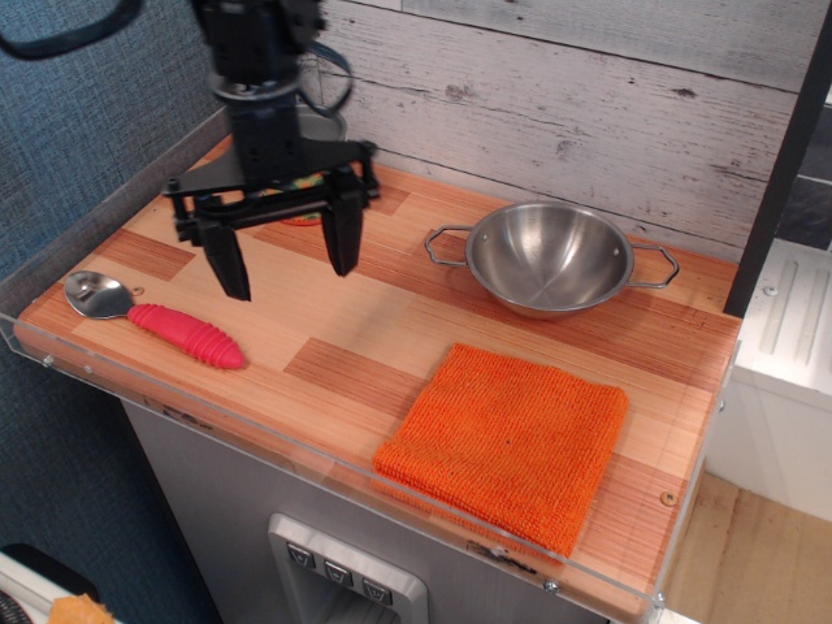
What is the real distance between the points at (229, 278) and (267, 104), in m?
0.096
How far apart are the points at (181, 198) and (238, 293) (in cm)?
5.7
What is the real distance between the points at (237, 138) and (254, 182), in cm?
2.3
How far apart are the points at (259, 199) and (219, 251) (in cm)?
3.2
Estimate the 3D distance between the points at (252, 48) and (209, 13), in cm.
2.1
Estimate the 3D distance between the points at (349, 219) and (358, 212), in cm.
0.6
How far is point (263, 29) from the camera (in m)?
0.317
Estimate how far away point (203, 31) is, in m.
0.333
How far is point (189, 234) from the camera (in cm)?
37.8
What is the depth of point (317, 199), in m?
0.388
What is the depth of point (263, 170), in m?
0.362
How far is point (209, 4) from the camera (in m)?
0.316
